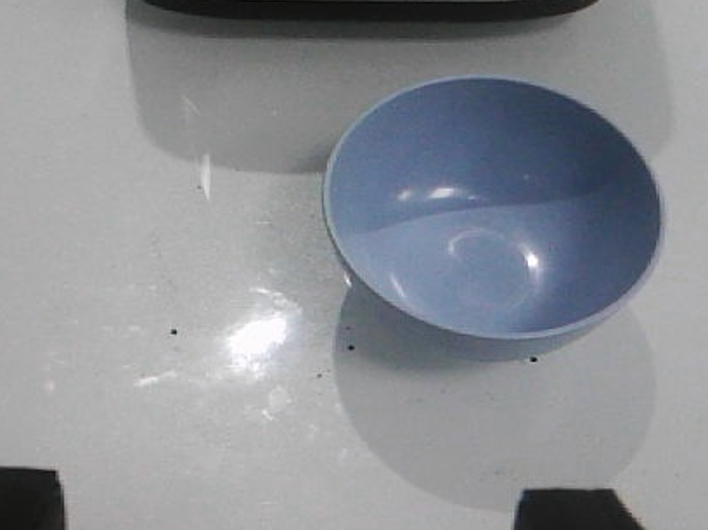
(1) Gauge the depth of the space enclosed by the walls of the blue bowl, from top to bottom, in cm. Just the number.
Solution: 5.5
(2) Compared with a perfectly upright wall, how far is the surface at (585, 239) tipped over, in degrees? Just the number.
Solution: 29
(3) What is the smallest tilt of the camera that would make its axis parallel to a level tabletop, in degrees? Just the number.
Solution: 54
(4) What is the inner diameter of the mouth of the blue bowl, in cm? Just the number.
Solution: 12.8
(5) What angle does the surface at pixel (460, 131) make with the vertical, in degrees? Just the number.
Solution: 21
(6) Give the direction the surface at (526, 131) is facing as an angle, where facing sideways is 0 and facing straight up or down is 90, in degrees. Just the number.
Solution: 20
